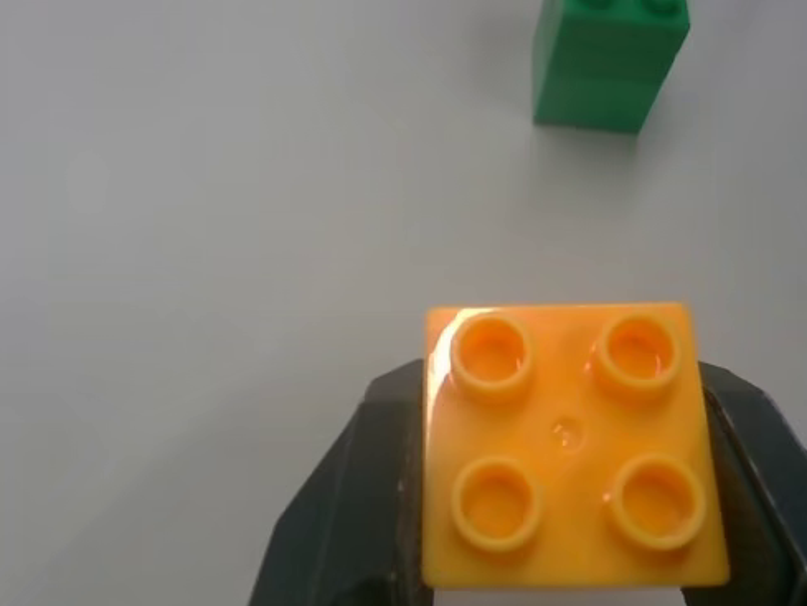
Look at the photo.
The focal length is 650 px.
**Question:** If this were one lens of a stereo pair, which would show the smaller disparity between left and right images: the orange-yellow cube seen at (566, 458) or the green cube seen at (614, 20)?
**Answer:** the green cube

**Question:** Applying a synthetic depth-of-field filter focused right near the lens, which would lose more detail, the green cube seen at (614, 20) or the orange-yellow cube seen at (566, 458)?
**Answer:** the green cube

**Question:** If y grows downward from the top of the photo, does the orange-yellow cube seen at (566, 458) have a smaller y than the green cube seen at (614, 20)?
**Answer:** no

